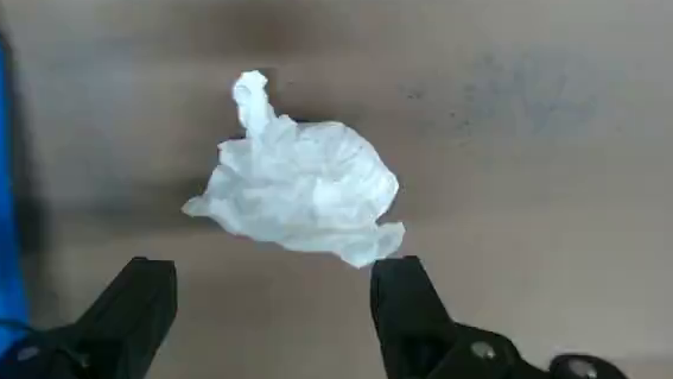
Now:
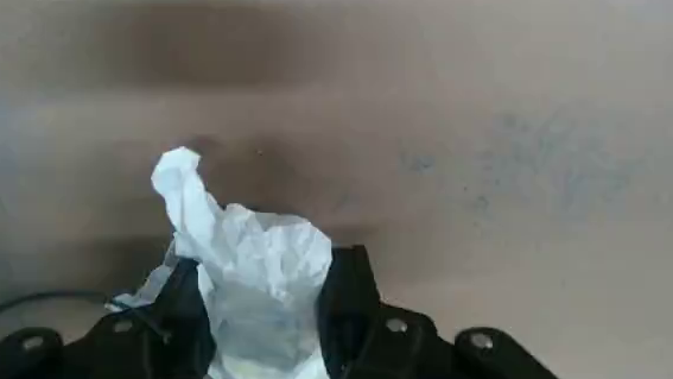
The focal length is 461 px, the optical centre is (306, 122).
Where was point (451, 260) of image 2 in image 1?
[443, 173]
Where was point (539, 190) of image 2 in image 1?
[517, 116]
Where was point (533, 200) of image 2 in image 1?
[512, 124]
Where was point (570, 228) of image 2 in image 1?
[546, 149]
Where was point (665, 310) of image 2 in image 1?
[636, 223]
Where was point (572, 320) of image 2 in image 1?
[551, 228]
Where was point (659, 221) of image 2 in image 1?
[627, 144]
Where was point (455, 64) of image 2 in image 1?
[440, 13]
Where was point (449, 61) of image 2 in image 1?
[435, 10]
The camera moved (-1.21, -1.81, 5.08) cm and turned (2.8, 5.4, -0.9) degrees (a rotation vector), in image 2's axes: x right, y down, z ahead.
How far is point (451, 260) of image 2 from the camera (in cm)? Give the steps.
Match in image 1: (443, 173)
Lens distortion: small
With the camera's turn undone = (443, 173) rotated by (-2.8, -5.4, 0.9) degrees = (397, 196)
Parallax in y = 196 − 260 = -64 px
Pixels from centre = 196 − 122 = 74 px
Depth = (focal length × move down − pixels from centre × move ahead) / parallax = (461 × (-1.81) − 74 × 5.08) / (-64) = (-834.41 − 375.92) / (-64) = -1210.33 / (-64) = 18.9 cm
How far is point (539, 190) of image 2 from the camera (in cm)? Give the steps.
Match in image 1: (517, 116)
Lens distortion: small
With the camera's turn undone = (517, 116) rotated by (-2.8, -5.4, 0.9) degrees = (466, 141)
Parallax in x = 466 − 539 = -73 px
Pixels from centre = 466 − 306 = 160 px
Depth = (focal length × move right − pixels from centre × move ahead) / parallax = (461 × (-1.21) − 160 × 5.08) / (-73) = (-557.81 − 812.8) / (-73) = -1370.61 / (-73) = 18.8 cm
